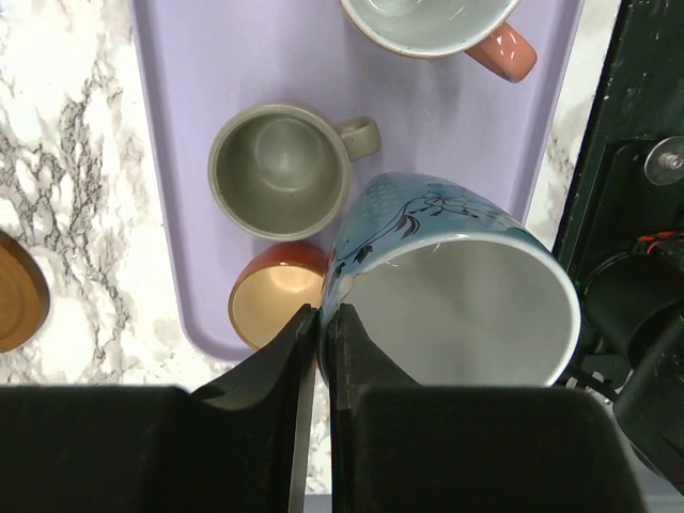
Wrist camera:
Quick one: depth of point x=55, y=341? Use centimeters. Digits only.
30.8
distance from camera to point x=284, y=483? Use centimeters. Digits only.
6.3
Given point x=186, y=56 and point x=539, y=384, return the one farther from the camera.
point x=186, y=56
Going by depth from the camera, is point x=13, y=196 the nearer one relative to point x=462, y=313?
no
Estimate the distance that separates point x=462, y=313 and point x=13, y=196. Use centimeters. Digits only.
27.3
Please give distance of point x=55, y=341 from point x=186, y=56. Use centimeters. Digits only.
23.1
